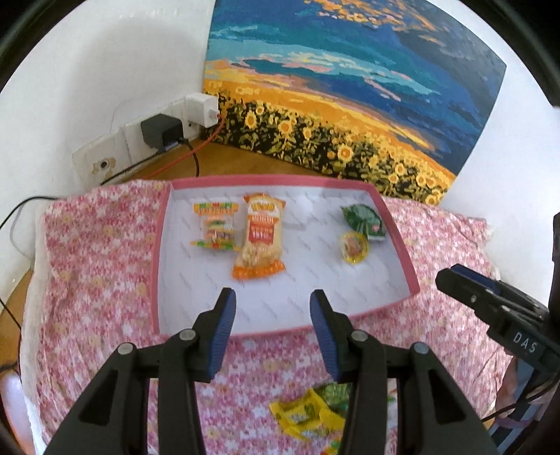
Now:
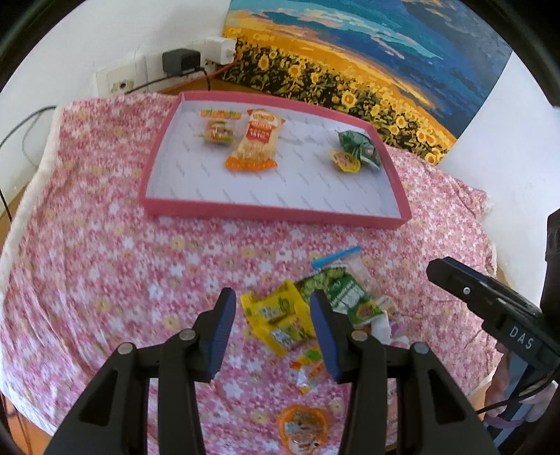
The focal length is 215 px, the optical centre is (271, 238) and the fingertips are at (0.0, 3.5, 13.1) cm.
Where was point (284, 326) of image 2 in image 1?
[311, 428]
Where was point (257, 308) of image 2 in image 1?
[286, 415]
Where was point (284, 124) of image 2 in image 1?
[285, 207]
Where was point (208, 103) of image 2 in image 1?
[200, 190]
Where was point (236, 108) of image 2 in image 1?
[231, 196]
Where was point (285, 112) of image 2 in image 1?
[283, 188]
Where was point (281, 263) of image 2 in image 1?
[301, 369]
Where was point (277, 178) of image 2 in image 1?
[286, 279]
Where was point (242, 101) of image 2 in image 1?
[236, 184]
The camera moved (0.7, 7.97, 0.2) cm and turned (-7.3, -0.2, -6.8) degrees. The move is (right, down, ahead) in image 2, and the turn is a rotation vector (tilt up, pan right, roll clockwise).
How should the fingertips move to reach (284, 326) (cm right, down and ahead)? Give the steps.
Same point in image 1: (311, 428)
Lens distortion: too large to triangulate
Estimated depth ≈ 13.8 cm
Right of the camera ≈ 0.9 cm
Down from the camera ≈ 6.0 cm
Offset = (right, down, depth) - fingertips = (0.9, 6.0, 13.8) - (0.0, 3.5, 13.1) = (0.9, 2.5, 0.7) cm
Between the fingers? no
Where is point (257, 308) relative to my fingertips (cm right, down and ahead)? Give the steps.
Same point in image 1: (286, 415)
Lens distortion: too large to triangulate
Estimated depth ≈ 15.1 cm
Right of the camera ≈ -1.0 cm
Down from the camera ≈ 5.1 cm
Offset = (right, down, depth) - fingertips = (-1.0, 5.1, 15.1) - (0.0, 3.5, 13.1) = (-1.0, 1.6, 2.0) cm
Between the fingers? no
